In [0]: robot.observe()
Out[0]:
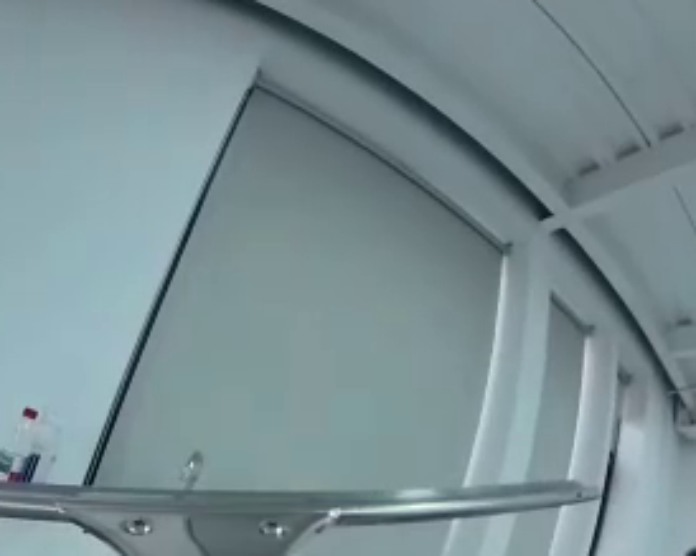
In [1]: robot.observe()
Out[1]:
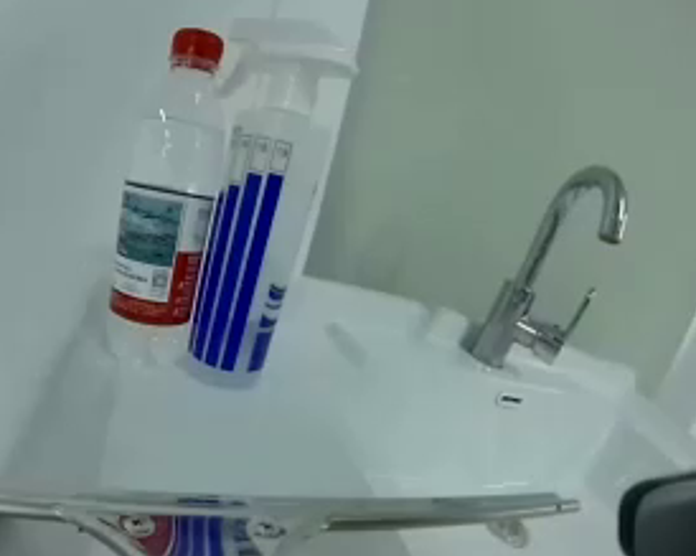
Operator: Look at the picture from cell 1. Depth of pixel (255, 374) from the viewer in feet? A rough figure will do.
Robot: 1 ft
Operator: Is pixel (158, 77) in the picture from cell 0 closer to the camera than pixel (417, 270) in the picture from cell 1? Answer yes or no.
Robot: No
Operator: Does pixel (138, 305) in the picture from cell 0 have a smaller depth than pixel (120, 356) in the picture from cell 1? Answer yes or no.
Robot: No
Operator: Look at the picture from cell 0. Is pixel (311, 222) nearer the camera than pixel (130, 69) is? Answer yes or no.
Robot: No
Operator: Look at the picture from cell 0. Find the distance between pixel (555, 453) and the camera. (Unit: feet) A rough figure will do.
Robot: 7 ft
